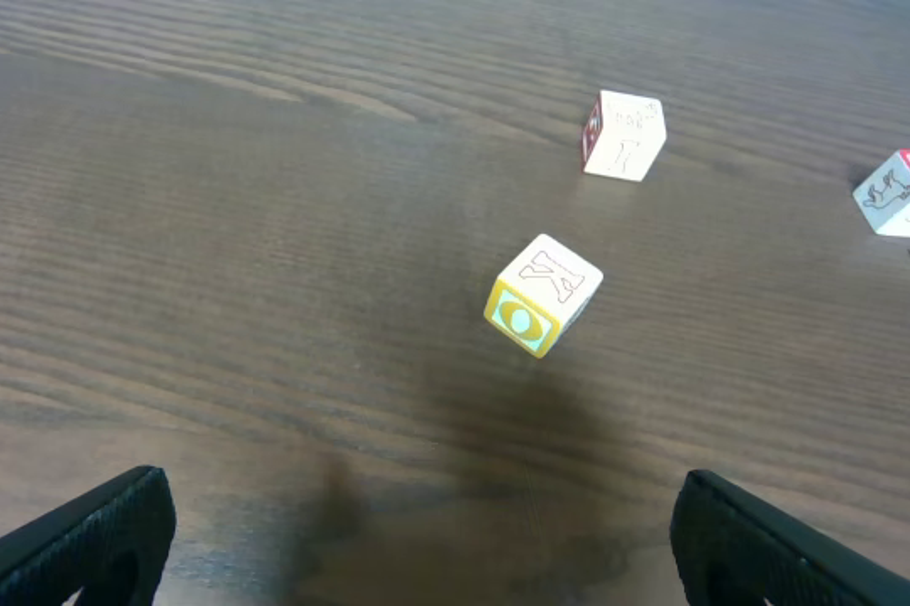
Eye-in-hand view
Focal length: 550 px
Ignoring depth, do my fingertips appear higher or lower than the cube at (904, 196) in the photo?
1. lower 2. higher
1.
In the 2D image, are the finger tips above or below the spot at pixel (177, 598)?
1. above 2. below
1.
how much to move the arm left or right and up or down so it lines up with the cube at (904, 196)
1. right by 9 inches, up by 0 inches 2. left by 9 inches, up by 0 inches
1.
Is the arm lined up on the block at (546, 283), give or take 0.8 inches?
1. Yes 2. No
2.
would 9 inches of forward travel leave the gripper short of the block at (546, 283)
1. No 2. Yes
1.
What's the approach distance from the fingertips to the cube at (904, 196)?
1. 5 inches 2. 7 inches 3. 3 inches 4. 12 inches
2.
